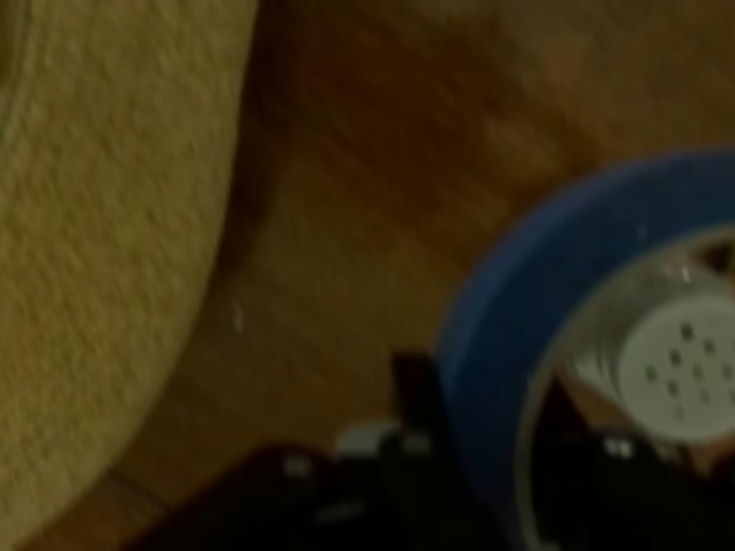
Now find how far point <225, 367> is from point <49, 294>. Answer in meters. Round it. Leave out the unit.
0.13
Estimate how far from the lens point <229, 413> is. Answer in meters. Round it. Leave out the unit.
0.34
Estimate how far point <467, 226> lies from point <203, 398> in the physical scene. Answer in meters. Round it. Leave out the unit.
0.13
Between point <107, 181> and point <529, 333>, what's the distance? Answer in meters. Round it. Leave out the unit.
0.12
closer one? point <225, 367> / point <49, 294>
point <49, 294>
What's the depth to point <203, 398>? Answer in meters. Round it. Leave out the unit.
0.33
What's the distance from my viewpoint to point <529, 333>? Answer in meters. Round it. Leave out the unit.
0.14
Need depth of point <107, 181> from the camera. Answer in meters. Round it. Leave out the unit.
0.21
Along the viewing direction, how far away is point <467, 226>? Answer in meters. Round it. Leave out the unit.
0.32
